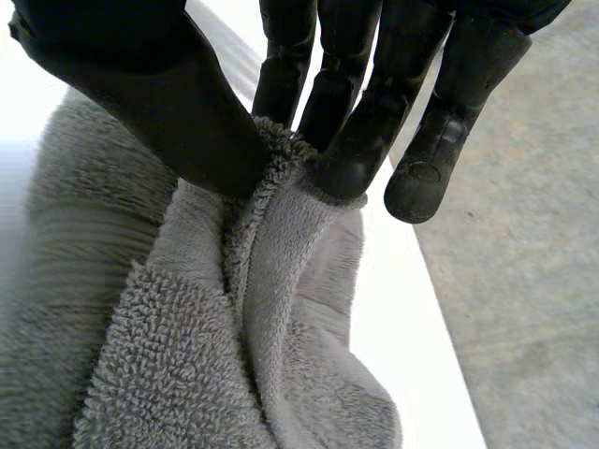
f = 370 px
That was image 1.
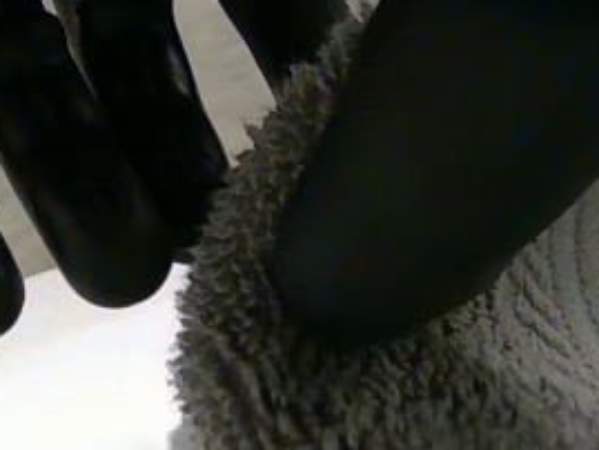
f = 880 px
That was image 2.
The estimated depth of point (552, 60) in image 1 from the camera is sixty-two centimetres.
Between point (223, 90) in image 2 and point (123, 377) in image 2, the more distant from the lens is point (223, 90) in image 2.
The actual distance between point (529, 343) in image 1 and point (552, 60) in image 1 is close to forty-seven centimetres.
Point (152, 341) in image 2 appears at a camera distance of thirty-nine centimetres.
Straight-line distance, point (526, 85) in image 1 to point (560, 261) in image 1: thirty-one centimetres.
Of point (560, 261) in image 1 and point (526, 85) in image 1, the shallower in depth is point (560, 261) in image 1.
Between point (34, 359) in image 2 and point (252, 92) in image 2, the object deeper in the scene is point (252, 92) in image 2.
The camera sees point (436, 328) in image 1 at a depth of fifty-four centimetres.
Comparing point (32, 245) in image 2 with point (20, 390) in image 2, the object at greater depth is point (32, 245) in image 2.
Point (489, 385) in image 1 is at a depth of fifty-four centimetres.
